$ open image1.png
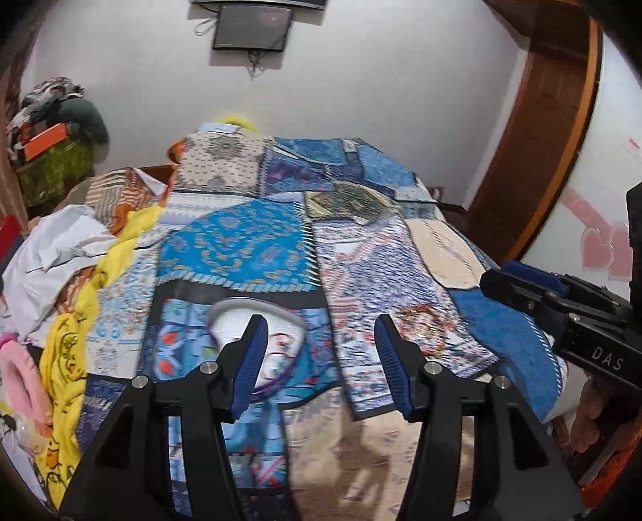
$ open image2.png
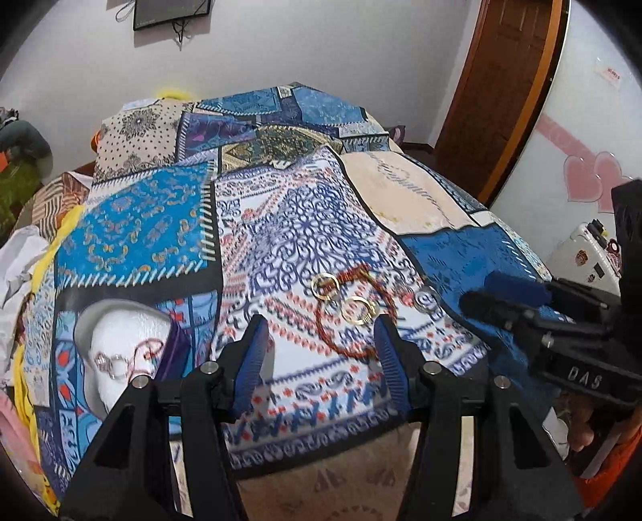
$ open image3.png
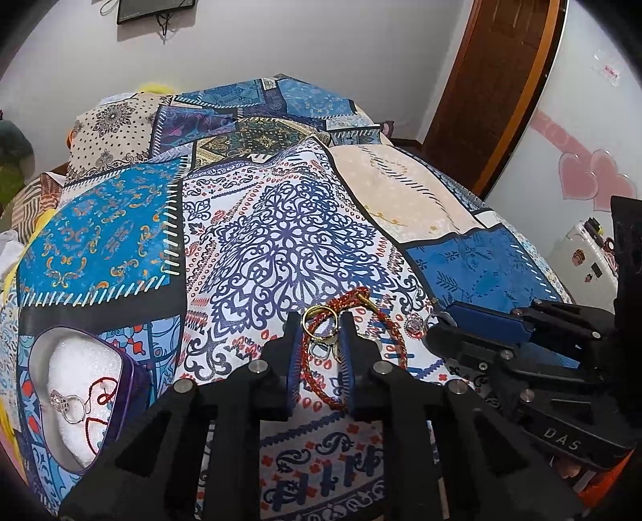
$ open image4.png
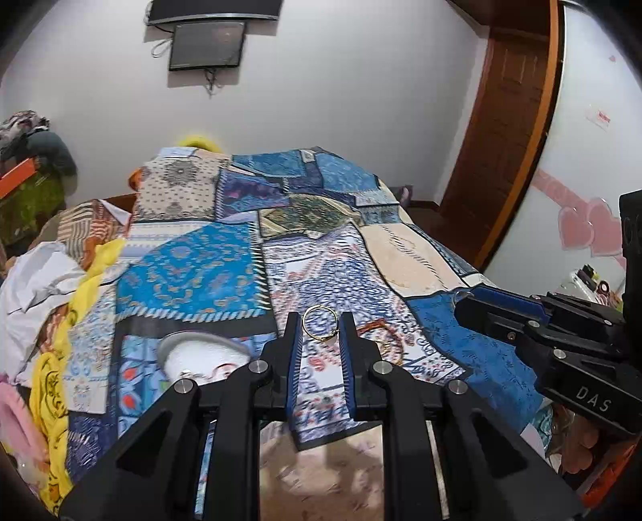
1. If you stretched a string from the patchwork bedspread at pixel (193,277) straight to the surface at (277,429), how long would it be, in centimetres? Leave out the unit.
24.1
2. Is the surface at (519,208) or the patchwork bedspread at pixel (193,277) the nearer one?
patchwork bedspread at pixel (193,277)
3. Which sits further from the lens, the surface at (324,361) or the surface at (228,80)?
surface at (228,80)
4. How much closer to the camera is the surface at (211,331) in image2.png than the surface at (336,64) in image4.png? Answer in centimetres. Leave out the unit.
99.7
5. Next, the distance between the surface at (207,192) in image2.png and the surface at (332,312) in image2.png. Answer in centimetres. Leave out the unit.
21.9
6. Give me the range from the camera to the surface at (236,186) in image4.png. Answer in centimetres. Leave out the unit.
63.8
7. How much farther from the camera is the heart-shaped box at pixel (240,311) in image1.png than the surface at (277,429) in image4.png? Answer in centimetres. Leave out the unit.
8.6
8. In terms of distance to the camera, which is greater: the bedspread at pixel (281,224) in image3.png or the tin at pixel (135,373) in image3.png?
bedspread
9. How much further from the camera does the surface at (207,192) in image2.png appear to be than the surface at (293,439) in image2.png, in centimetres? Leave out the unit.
17.5
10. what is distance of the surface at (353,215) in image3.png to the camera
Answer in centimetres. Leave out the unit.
19.8
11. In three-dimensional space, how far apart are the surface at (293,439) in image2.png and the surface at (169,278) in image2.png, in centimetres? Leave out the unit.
18.1
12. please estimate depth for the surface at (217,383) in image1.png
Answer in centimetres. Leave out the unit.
6.9
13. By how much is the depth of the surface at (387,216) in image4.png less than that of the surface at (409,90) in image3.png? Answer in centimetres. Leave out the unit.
84.5
